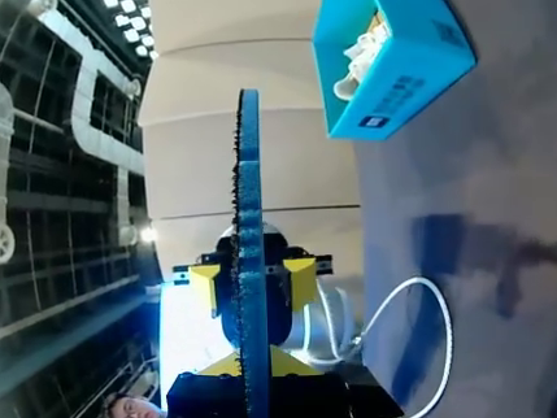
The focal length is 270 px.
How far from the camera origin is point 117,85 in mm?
4769

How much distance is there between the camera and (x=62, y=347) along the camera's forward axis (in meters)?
3.134

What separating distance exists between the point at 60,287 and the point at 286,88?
4.742 metres

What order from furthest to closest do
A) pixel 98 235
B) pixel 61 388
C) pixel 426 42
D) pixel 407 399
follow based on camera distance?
pixel 98 235, pixel 61 388, pixel 407 399, pixel 426 42

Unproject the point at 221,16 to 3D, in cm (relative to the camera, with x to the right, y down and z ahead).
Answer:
(-41.2, -156.1, 175.6)

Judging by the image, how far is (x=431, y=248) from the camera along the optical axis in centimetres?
44.6

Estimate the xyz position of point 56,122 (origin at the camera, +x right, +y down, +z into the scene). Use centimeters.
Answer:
(-386.3, -172.7, 352.1)

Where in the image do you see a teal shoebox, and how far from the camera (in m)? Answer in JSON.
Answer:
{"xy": [409, 49], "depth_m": 0.276}

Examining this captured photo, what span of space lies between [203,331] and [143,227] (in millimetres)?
4716

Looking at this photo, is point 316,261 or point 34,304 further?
point 34,304

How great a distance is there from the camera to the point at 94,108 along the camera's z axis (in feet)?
14.066

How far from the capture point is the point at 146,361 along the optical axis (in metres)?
5.413

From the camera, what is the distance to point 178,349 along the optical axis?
1553 millimetres

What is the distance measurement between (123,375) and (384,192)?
646.3 centimetres

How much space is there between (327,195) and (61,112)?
4916mm

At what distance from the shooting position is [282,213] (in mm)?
1849

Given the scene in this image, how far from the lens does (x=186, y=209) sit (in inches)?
72.13

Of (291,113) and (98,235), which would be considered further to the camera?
(98,235)
